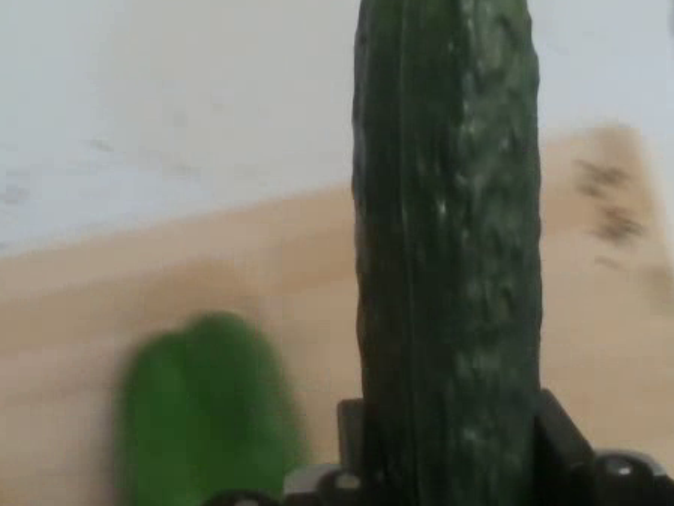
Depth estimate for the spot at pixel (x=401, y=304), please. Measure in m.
That's 0.153 m.
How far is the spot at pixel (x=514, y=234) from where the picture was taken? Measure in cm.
Maybe 15.3 cm.
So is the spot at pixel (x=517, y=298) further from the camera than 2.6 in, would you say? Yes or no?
Yes
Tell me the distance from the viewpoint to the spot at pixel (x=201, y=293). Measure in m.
0.395 m.
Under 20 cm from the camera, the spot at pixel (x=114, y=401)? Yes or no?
No
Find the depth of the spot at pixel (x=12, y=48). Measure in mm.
It's 441 mm away.
